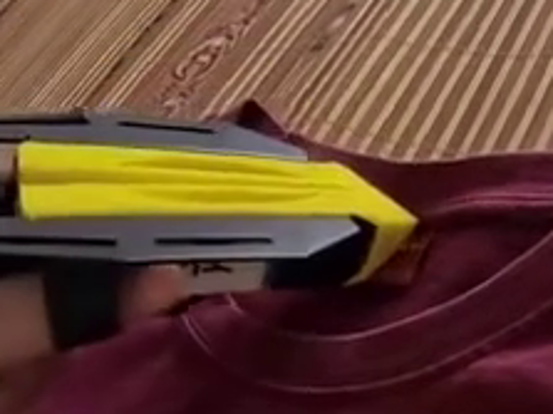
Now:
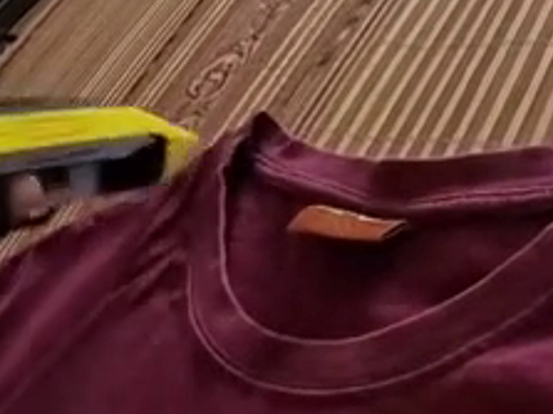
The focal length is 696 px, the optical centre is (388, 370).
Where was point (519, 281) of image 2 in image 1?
[523, 283]
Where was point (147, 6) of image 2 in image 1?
out of view
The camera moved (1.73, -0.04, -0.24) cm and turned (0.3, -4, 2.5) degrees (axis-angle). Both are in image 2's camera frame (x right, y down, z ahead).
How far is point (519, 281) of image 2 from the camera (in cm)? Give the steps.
Match in image 1: (523, 283)
Lens distortion: small
Without the rotation = (523, 283) rotated by (-0.3, 4, -2.5) degrees = (570, 278)
Parallax in x = 570 - 519 = 51 px
Pixels from centre = 570 - 388 = 182 px
Depth = (focal length · move right - pixels from centre · move ahead) / parallax = (696 · 1.73 - 182 · (-0.24)) / 51 = (1204.08 - (-43.68)) / 51 = 1247.76 / 51 = 24.5 cm
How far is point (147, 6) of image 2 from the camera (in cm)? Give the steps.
Match in image 1: out of view, so can't triangulate
Depth ≈ 68.4 cm
